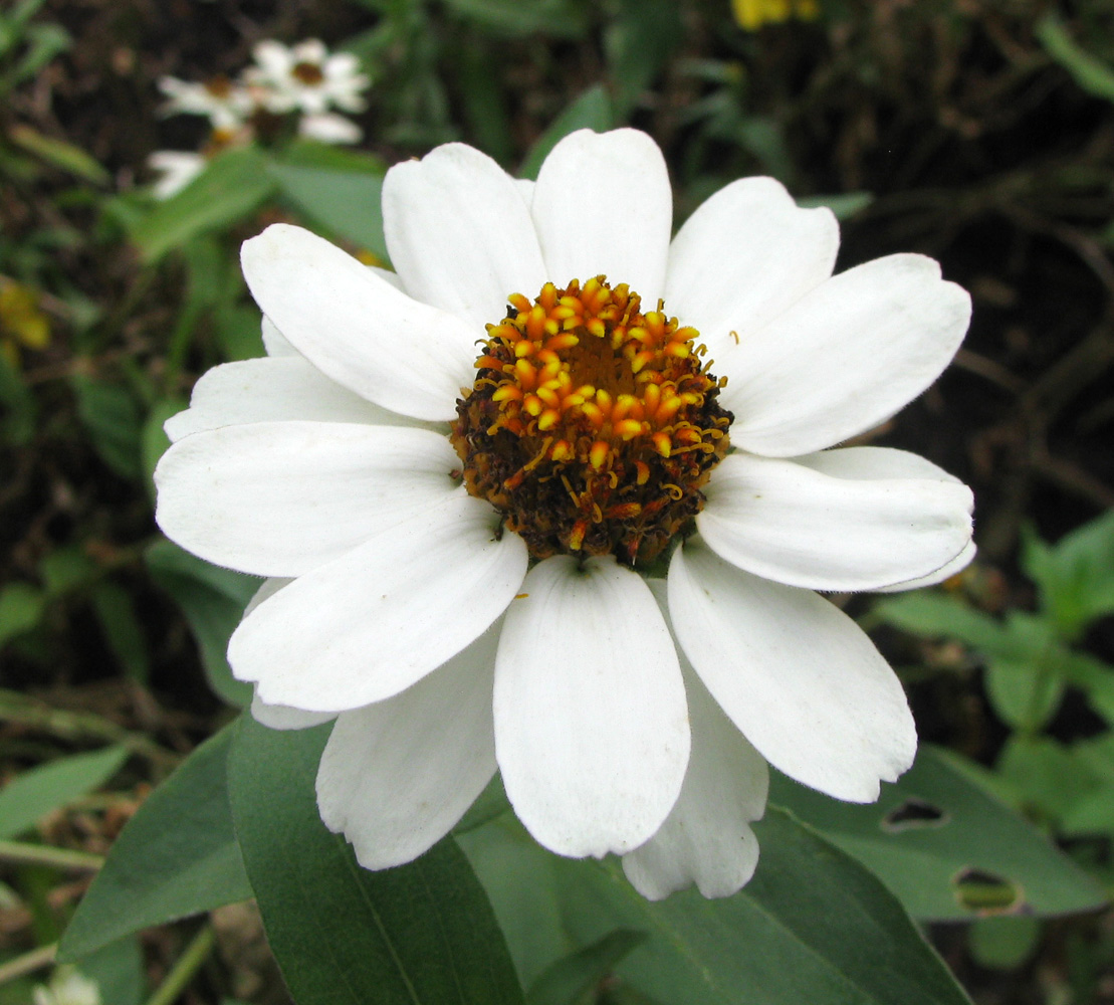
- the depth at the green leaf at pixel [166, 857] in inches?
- 3.2 inches
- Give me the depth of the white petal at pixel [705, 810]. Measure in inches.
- 2.9 inches
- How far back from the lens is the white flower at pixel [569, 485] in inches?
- 3.0 inches
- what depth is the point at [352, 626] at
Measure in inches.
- 2.8 inches
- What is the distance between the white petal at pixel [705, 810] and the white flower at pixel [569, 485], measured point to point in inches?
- 0.7 inches
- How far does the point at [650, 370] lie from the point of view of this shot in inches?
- 3.1 inches
